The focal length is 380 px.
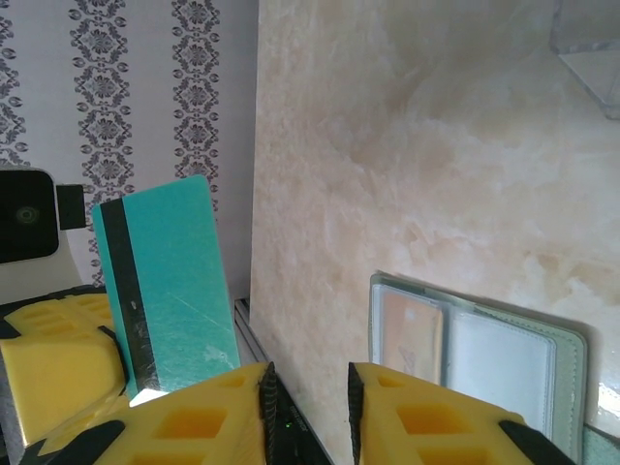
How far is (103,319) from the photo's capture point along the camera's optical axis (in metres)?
0.138

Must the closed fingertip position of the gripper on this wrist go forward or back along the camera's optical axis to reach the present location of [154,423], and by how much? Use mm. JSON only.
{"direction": "back", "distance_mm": 28}

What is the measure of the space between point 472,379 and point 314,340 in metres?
0.222

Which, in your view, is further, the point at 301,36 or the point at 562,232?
the point at 301,36

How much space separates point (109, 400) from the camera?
0.122 metres

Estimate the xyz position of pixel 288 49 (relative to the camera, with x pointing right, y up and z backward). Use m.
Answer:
(-0.025, 0.214, -0.435)

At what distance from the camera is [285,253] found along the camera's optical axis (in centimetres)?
48.1

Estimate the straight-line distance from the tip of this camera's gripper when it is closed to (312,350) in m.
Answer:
0.341

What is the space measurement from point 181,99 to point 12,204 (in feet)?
1.577

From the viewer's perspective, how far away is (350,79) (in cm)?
32.1

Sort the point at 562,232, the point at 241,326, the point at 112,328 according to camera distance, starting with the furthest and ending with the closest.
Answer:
1. the point at 241,326
2. the point at 562,232
3. the point at 112,328

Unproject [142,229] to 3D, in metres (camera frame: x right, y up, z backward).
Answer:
(-0.045, 0.002, -0.103)

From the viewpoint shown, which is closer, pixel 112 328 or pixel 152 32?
pixel 112 328

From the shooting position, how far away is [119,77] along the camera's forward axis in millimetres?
555

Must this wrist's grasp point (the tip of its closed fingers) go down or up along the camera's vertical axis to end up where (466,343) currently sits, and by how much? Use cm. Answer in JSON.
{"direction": "down", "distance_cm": 2.5}

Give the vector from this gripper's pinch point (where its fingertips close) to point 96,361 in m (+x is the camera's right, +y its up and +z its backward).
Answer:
(-0.068, -0.004, -0.026)

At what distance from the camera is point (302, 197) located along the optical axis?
1.383 ft

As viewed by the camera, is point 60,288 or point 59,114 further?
point 59,114

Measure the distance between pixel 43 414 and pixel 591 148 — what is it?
0.731ft

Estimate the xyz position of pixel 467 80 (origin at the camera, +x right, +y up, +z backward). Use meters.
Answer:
(0.088, 0.087, -0.211)

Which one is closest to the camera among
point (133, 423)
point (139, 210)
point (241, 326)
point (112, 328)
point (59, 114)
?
point (133, 423)

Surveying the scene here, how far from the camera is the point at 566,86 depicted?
16.3 cm

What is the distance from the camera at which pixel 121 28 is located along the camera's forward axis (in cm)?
53.9

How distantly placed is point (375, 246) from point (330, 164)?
0.101m

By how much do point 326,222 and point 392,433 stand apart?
317 millimetres

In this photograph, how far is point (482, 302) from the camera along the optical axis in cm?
21.1

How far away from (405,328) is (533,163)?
136 mm
